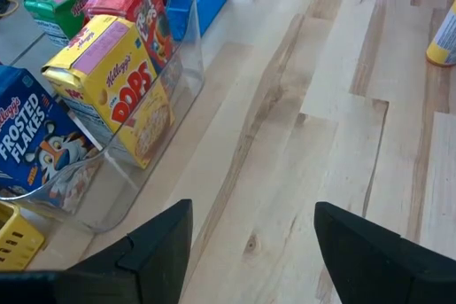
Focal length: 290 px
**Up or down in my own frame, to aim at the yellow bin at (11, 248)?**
down

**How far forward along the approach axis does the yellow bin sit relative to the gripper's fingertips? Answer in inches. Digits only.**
4.0

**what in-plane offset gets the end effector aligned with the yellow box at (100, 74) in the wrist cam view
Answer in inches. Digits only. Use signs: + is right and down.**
[-4.1, -1.7]

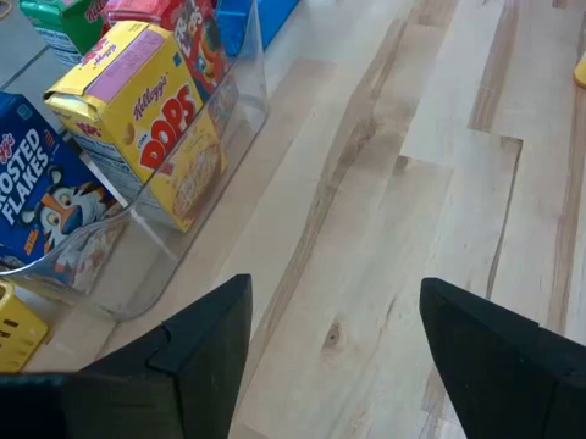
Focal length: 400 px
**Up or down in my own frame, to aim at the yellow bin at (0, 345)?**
down

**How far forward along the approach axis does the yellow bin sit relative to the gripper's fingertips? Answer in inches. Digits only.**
4.0

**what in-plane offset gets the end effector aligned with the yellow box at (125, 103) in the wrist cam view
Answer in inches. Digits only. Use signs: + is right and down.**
[-4.1, -1.7]

